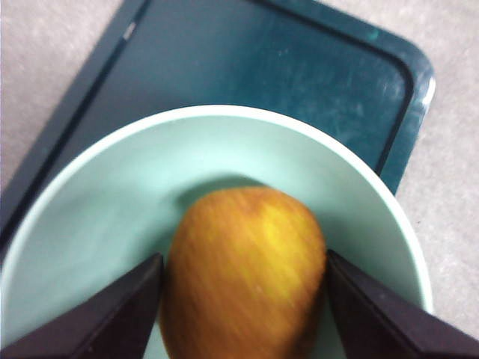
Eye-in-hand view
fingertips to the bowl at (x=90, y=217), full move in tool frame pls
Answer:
To get to the bowl: 5.7 cm to the left, 1.5 cm up and 0.5 cm forward.
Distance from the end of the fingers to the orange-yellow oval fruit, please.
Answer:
Something like 2.3 cm.
